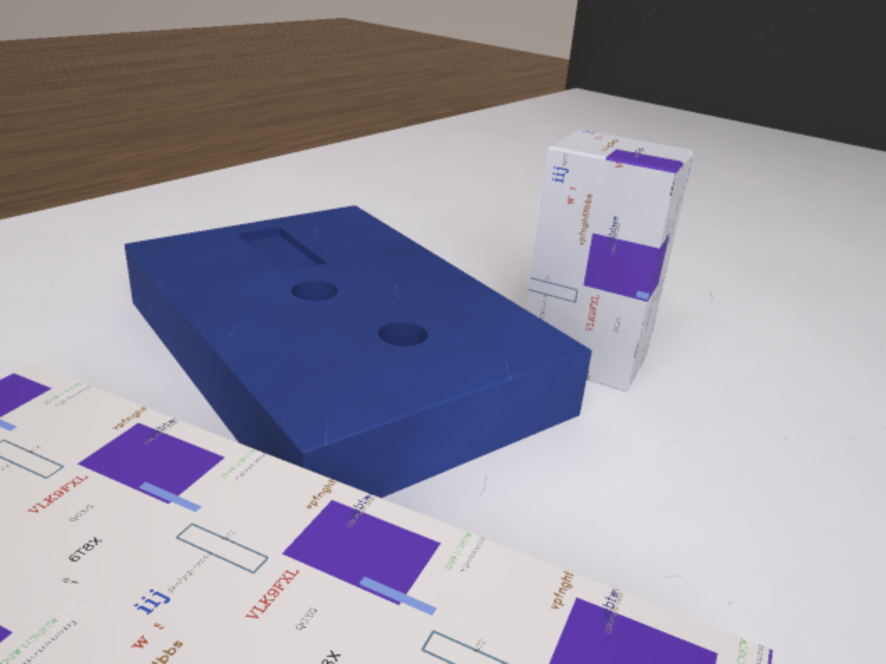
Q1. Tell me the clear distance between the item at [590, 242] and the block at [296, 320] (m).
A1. 0.005

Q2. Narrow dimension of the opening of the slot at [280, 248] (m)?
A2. 0.018

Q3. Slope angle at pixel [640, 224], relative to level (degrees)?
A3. 90

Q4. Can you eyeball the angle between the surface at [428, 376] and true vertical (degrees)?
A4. 90

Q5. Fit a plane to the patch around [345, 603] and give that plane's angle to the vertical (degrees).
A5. 90

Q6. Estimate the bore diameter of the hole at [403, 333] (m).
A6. 0.015

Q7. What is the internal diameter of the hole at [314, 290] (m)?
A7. 0.015

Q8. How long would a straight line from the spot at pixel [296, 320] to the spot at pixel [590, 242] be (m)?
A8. 0.095

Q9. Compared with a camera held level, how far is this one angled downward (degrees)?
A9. 29

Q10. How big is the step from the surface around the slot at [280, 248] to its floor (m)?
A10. 0.004

